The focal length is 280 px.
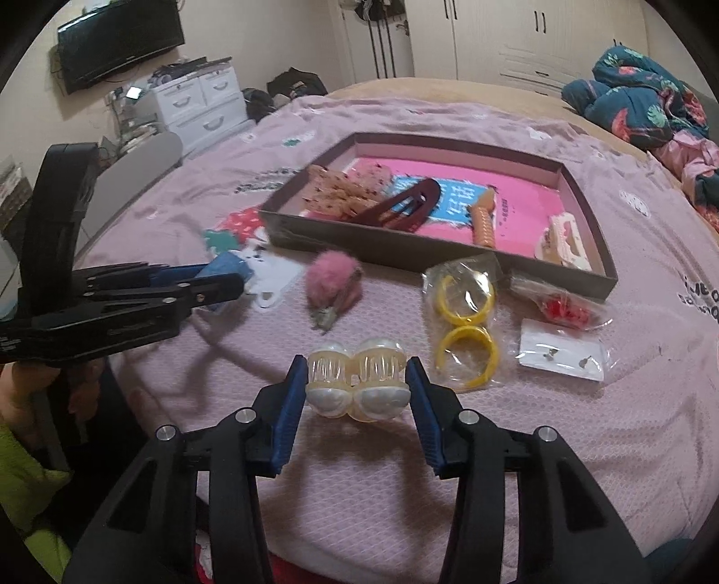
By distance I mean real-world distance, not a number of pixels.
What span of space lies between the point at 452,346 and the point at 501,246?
115mm

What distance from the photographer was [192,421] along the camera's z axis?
0.143 meters

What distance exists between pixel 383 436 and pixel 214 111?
1.624 m

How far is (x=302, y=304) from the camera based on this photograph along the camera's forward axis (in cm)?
19.9

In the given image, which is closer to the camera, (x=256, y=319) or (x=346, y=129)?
(x=256, y=319)

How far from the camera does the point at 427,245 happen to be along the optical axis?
0.588ft

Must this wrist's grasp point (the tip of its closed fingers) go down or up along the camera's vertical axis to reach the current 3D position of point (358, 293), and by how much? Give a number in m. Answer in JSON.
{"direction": "up", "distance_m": 0.038}

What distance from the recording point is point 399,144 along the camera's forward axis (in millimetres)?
342

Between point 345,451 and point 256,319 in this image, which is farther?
point 256,319

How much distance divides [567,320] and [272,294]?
8.45 inches

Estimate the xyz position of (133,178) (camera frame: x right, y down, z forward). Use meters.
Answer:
(-0.922, -0.485, 0.778)

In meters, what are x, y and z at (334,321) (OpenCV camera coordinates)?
(-0.015, 0.017, 0.185)

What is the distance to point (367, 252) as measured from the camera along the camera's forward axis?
20.8cm

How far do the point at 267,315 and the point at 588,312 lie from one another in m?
0.227

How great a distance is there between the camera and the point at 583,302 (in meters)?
0.135

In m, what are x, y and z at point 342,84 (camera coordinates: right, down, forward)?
(-0.175, -2.567, 2.628)

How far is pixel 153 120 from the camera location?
0.840 meters

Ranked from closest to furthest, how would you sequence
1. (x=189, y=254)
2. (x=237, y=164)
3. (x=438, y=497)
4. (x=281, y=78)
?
1. (x=438, y=497)
2. (x=189, y=254)
3. (x=237, y=164)
4. (x=281, y=78)

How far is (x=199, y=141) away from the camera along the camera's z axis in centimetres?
108.3

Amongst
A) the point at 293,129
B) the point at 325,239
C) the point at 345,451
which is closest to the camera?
the point at 345,451

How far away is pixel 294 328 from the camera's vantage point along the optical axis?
186 millimetres

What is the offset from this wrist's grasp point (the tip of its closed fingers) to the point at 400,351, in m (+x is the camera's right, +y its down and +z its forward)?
(0.017, -0.013, -0.016)

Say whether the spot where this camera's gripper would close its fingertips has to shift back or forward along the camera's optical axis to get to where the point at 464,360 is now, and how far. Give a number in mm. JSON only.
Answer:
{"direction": "forward", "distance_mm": 23}

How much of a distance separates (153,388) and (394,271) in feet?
0.695

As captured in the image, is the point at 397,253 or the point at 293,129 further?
the point at 293,129

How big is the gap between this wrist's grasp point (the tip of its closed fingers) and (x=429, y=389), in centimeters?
4.7

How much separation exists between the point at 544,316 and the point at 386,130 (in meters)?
0.414
